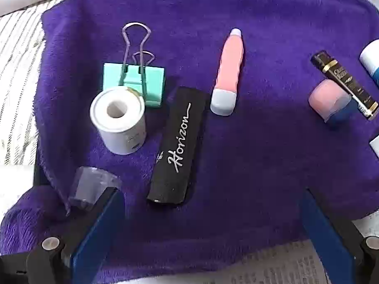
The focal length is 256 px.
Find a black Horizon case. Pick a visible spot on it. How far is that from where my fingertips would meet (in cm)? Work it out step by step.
Where the fingertips would meet: at (211, 188), depth ≈ 13.1 cm
Black Horizon case: at (179, 146), depth ≈ 14.5 cm
Forward = object depth − fingertip depth = 14.5 − 13.1 = 1.4 cm
Right of the fingertips ≈ -1.9 cm
Down from the fingertips ≈ -2.1 cm
Distance = √(forward² + right² + down²) = √(1.4² + (-1.9)² + (-2.1)²) = 3.2 cm
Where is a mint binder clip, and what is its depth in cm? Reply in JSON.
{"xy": [134, 79], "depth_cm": 15.9}
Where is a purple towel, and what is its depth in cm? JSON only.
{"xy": [258, 179], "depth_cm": 15.5}
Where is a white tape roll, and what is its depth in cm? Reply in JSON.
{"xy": [119, 121], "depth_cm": 12.8}
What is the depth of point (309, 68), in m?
0.22
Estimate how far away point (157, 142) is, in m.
0.16
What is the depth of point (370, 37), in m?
0.25
